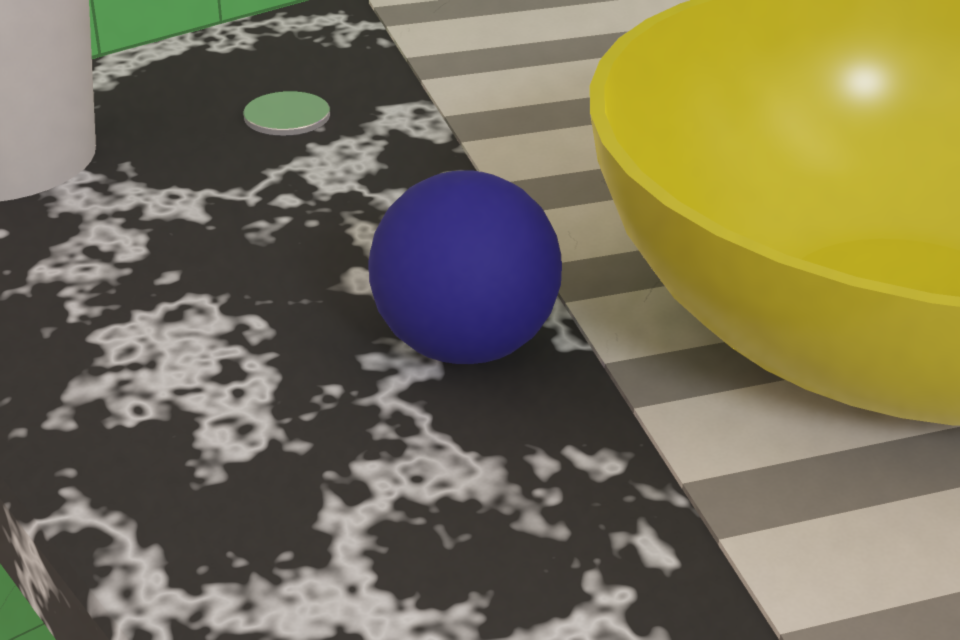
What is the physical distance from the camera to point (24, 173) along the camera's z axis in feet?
1.190

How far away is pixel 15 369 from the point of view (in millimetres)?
307

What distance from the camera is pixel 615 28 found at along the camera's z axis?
453 millimetres

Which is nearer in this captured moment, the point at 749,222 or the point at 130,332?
the point at 130,332

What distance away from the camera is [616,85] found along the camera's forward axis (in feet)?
1.027

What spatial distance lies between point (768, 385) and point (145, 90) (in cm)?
20.7

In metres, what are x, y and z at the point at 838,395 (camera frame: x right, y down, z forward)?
(0.066, 0.014, 0.271)

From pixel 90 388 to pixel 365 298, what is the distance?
6.4 centimetres

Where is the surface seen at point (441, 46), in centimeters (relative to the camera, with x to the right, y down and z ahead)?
(-1.2, -8.2, 44.1)

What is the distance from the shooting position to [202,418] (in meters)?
0.294

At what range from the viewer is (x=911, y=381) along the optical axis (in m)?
0.251

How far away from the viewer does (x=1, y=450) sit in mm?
285

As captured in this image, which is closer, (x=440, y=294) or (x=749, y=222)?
(x=440, y=294)

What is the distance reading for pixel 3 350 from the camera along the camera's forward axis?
0.312 meters

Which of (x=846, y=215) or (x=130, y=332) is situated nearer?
(x=130, y=332)

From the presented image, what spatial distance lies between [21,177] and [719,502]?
7.64 inches

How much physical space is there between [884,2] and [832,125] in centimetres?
3.1
